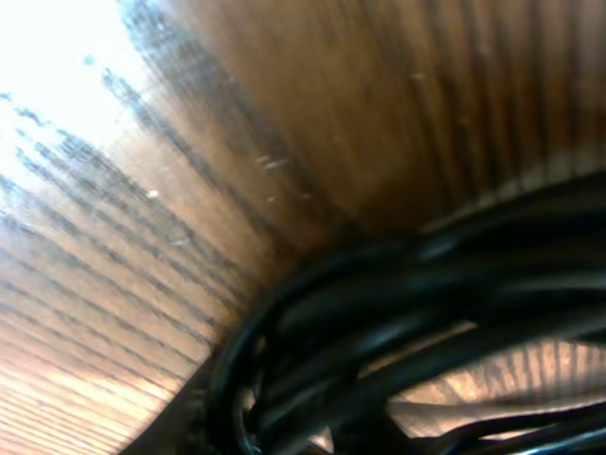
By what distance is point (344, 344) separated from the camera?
2.83 inches

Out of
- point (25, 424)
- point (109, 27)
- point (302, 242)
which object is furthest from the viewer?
point (25, 424)

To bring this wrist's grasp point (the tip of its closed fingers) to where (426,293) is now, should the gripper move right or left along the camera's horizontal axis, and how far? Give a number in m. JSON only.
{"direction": "right", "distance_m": 0.026}

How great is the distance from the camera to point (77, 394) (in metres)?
0.107

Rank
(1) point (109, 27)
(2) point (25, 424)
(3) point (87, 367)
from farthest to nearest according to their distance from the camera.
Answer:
(2) point (25, 424), (3) point (87, 367), (1) point (109, 27)

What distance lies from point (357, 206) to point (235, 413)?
0.165 ft

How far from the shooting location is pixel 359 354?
0.071 meters

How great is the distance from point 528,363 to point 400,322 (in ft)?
0.160

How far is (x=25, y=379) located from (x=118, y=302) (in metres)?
0.048

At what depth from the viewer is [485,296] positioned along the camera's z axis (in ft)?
0.208

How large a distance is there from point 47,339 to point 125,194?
5.1 centimetres

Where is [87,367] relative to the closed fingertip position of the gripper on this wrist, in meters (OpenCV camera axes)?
(-0.046, 0.000, 0.002)

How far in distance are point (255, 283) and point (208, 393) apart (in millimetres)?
24

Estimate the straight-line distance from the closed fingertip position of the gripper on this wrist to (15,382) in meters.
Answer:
0.069

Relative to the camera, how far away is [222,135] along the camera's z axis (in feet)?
0.175

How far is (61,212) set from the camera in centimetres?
6.2

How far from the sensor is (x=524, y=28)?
0.150ft

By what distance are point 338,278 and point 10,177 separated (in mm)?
52

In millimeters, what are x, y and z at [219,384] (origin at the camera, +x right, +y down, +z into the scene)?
(-17, 31, 80)

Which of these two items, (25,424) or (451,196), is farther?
(25,424)

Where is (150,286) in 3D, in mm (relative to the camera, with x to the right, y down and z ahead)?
(-29, 11, 75)

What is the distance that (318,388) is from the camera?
0.075 metres

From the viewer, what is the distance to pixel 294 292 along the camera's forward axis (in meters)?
0.072

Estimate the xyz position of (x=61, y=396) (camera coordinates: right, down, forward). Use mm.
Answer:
(-66, 46, 107)

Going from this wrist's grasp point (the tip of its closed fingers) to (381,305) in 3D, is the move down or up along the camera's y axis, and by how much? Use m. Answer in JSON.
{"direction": "up", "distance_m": 0.021}

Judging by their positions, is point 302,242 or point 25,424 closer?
point 302,242

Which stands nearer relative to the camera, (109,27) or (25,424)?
(109,27)
